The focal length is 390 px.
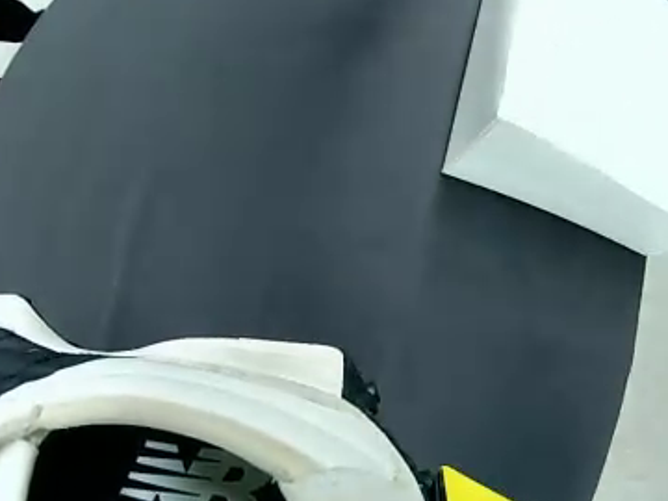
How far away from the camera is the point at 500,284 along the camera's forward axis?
1.261ft

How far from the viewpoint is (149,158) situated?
0.384 meters

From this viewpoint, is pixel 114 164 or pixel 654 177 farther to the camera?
pixel 114 164

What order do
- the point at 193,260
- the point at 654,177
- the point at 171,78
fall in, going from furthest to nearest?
the point at 171,78 → the point at 193,260 → the point at 654,177

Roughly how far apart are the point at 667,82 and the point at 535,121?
0.229 meters

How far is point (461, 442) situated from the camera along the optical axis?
35.8 cm

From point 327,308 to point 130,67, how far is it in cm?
38.8

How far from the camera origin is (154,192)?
1.246 ft

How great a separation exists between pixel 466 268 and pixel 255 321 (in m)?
0.219

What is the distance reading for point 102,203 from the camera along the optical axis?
0.375 m

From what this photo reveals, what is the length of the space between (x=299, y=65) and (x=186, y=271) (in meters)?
0.250

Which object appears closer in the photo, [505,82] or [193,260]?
[505,82]

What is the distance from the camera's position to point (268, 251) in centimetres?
37.7

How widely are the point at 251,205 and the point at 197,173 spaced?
0.070 metres

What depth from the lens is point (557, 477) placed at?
1.165 ft

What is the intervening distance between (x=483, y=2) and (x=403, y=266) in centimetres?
38.3

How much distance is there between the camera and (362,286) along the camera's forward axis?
376 millimetres

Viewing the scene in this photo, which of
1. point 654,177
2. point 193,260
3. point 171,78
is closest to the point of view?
point 654,177

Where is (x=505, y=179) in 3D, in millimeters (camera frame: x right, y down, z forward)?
(164, -76, 355)

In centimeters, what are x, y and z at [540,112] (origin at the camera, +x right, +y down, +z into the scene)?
(15.2, -11.6, 26.1)

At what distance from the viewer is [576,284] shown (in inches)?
15.36

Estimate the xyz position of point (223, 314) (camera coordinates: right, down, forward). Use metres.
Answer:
(-0.108, 0.058, 0.366)
